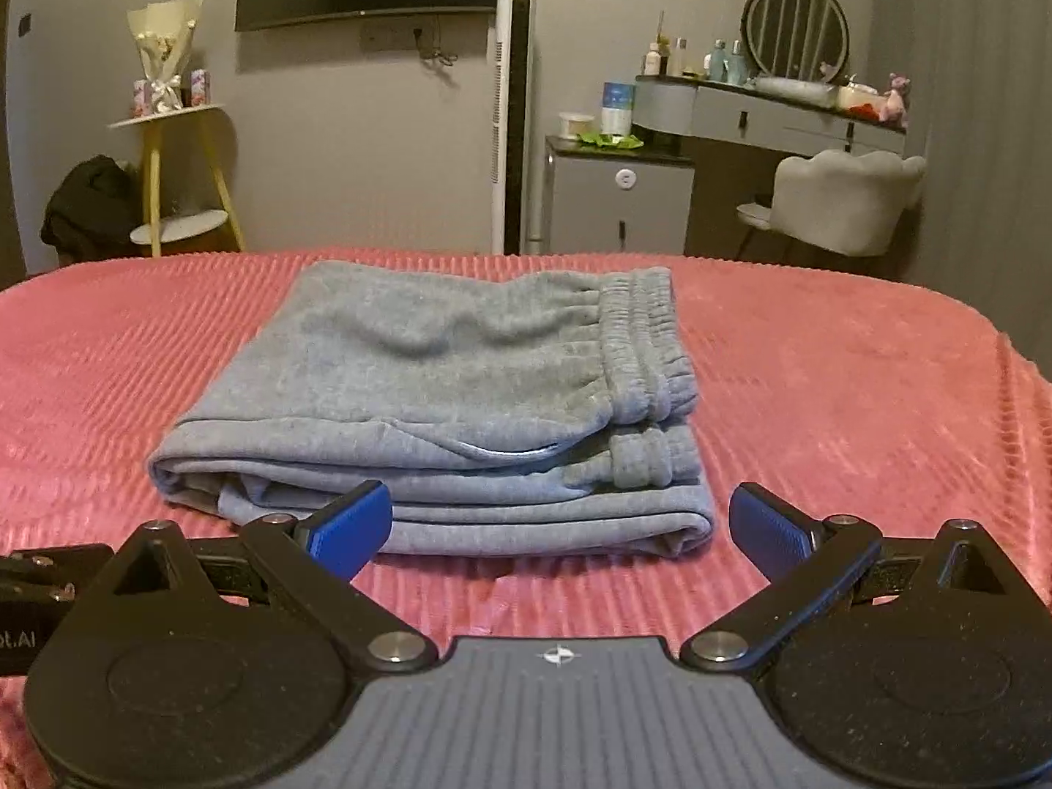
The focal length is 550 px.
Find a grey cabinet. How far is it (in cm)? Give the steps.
Pixel: (618, 191)
Endpoints: (545, 195), (689, 203)
Size in the image = sqrt((689 - 545)^2 + (203 - 195)^2) = 144 px
Physical size ≈ 44.1 cm
Distance = focal length * physical size / size in the image = 550 * 44.1 / 144 = 168.4 cm
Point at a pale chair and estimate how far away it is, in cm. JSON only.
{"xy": [839, 198], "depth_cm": 138.7}
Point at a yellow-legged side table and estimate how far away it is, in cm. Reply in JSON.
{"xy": [180, 227], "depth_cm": 165.0}
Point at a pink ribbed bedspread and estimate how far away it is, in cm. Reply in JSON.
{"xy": [881, 388], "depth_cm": 46.8}
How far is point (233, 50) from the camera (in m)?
1.60
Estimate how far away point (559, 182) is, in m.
1.56
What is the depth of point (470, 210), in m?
2.05
